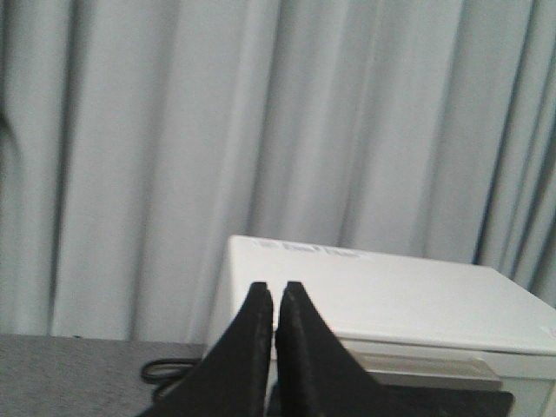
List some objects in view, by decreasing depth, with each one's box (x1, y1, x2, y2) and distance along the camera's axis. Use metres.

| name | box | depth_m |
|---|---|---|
| gray curtain | [0, 0, 556, 341] | 0.551 |
| white box | [208, 236, 556, 417] | 0.393 |

